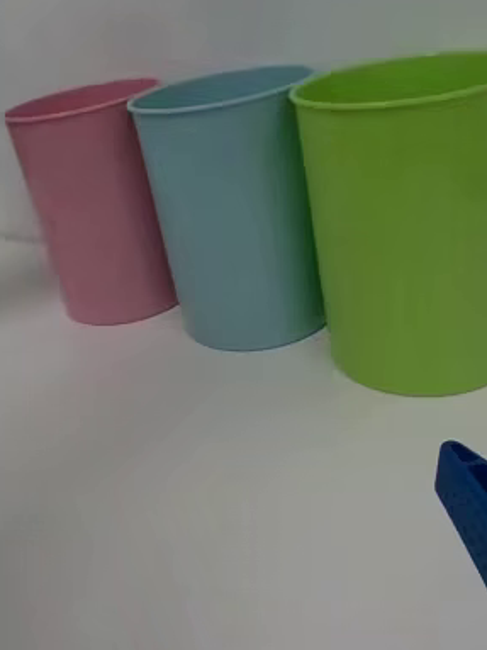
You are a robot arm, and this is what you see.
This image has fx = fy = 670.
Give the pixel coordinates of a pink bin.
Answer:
(95, 199)
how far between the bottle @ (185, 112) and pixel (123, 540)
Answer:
no bottle in this image
